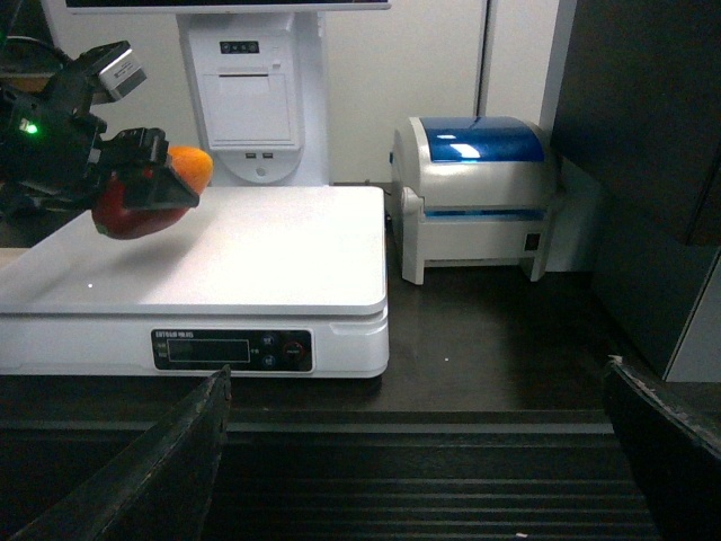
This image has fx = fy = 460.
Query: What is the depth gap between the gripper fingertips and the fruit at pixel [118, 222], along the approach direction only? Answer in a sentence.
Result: The gripper's remaining advance to be level with the fruit at pixel [118, 222] is 24.0cm.
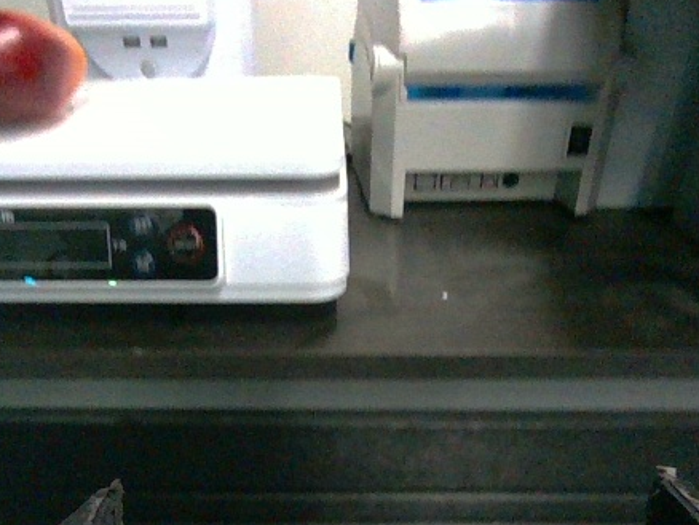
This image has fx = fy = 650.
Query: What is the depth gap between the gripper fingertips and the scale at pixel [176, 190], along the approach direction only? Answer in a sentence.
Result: The gripper's remaining advance to be level with the scale at pixel [176, 190] is 22.5cm.
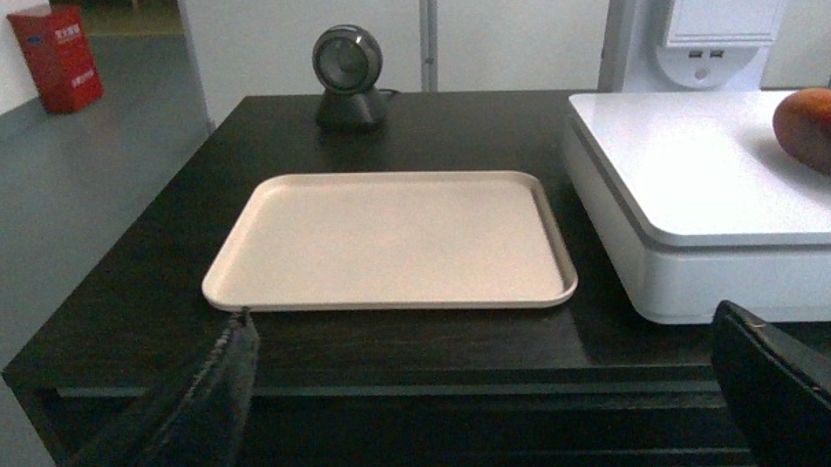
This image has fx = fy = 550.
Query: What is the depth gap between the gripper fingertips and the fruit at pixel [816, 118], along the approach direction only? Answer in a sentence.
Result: The gripper's remaining advance to be level with the fruit at pixel [816, 118] is 30.9cm.
